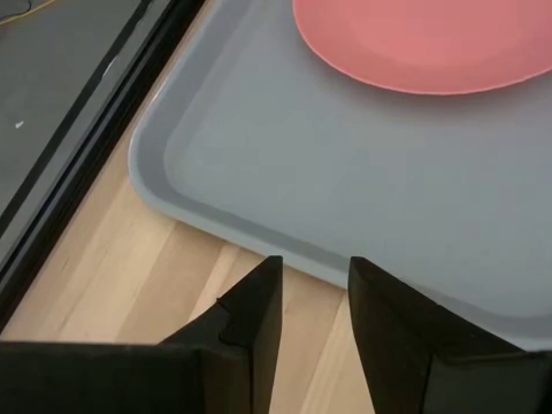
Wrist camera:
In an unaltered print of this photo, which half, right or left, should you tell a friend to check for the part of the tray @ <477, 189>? right
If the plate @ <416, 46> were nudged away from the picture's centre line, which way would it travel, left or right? right
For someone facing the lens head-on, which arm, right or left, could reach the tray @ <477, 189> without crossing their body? left
